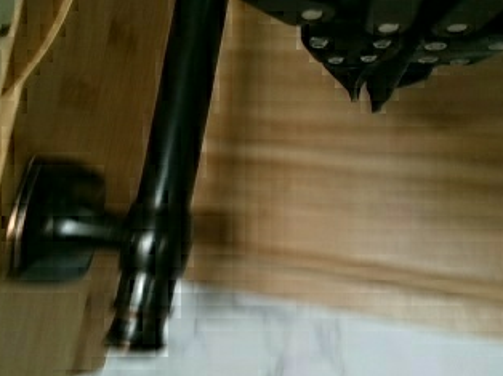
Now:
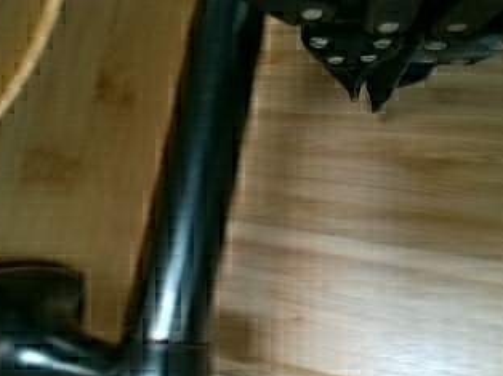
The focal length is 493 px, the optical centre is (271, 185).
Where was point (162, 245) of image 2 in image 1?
[161, 145]
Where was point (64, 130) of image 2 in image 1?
[87, 65]
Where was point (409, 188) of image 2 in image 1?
[352, 112]
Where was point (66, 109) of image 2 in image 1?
[88, 49]
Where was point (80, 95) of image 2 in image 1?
[98, 38]
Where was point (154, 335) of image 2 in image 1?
[157, 205]
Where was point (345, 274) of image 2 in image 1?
[302, 179]
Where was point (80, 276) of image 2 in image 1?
[102, 175]
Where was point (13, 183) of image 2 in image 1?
[54, 102]
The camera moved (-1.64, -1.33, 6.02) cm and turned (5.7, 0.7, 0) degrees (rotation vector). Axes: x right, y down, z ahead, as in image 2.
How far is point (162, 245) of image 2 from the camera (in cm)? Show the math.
In image 1: (161, 145)
Lens distortion: small
Corrected for the turn = (161, 145) rotated by (-5.7, -0.7, 0) degrees = (155, 194)
Shift in y = 194 - 245 = -51 px
Pixels from centre = 194 - 185 = 9 px
Depth = (focal length * move down - pixels from centre * move ahead) / shift = (493 * (-1.33) - 9 * 6.02) / (-51) = (-655.69 - 54.18) / (-51) = -709.87 / (-51) = 13.9 cm
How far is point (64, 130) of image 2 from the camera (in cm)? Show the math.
In image 1: (87, 65)
Lens distortion: small
Corrected for the turn = (87, 65) rotated by (-5.7, -0.7, 0) degrees = (84, 115)
Shift in x = 84 - 64 = 20 px
Pixels from centre = 84 - 271 = -187 px
Depth = (focal length * move right - pixels from centre * move ahead) / shift = (493 * (-1.64) - (-187) * 6.02) / 20 = (-808.52 - (-1125.74)) / 20 = 317.22 / 20 = 15.9 cm
